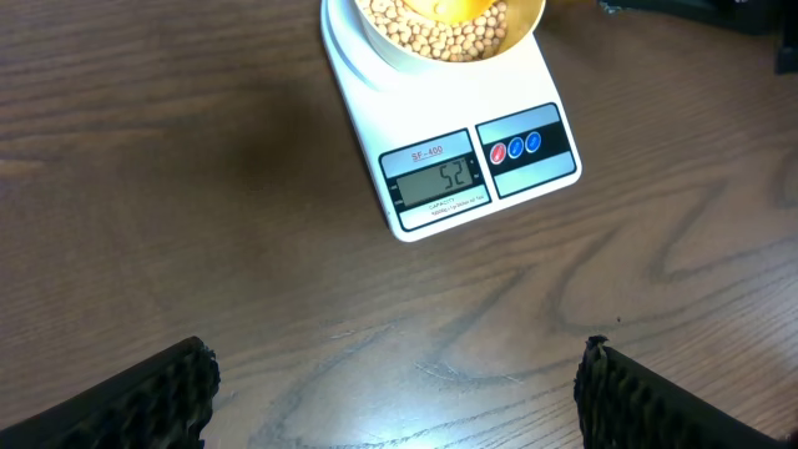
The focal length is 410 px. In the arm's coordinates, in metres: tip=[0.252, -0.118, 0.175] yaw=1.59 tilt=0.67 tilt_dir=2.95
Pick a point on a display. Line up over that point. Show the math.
Display: pixel (444, 178)
Where the gripper would land: (356, 327)
Error right in the picture ≈ 0.056 m
Error up in the picture ≈ 0.101 m
Picture right, in the arm's axes = (cos(yaw), sin(yaw)) = (cos(1.59), sin(1.59)) = (-0.019, 1.000)
Picture up, in the arm's axes = (-sin(yaw), cos(yaw)) = (-1.000, -0.019)
Move = error right × picture right + error up × picture up = 0.056 × (-0.019, 1.000) + 0.101 × (-1.000, -0.019) = (-0.102, 0.054) m
Target = tip + move = (0.252, -0.118) + (-0.102, 0.054) = (0.150, -0.064) m
Length of the move = √((-0.102)² + 0.054²) = 0.115 m
Lined up to begin with (within 0.02 m)? 0.115 ≥ 0.02, so no
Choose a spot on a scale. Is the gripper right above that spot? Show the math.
Scale: pixel (469, 147)
Where the gripper would land: (356, 327)
Error right in the picture ≈ 0.072 m
Error up in the picture ≈ 0.123 m
Picture right, in the arm's axes = (cos(yaw), sin(yaw)) = (cos(1.59), sin(1.59)) = (-0.019, 1.000)
Picture up, in the arm's axes = (-sin(yaw), cos(yaw)) = (-1.000, -0.019)
Move = error right × picture right + error up × picture up = 0.072 × (-0.019, 1.000) + 0.123 × (-1.000, -0.019) = (-0.124, 0.070) m
Target = tip + move = (0.252, -0.118) + (-0.124, 0.070) = (0.128, -0.048) m
Length of the move = √((-0.124)² + 0.070²) = 0.142 m
Lined up (within 0.02 m)? 0.142 ≥ 0.02, so no
